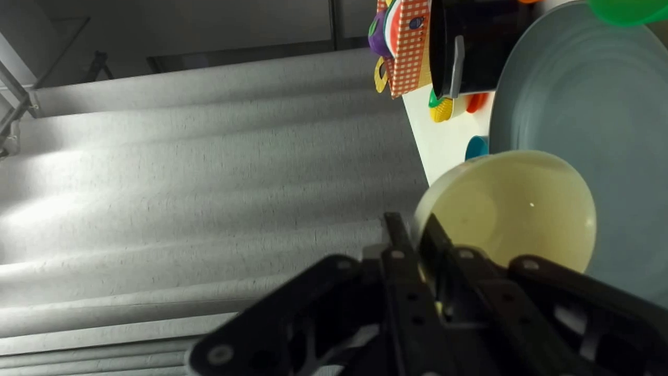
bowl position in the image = <522, 204>
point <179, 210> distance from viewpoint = 127 cm
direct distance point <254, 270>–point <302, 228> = 19 cm
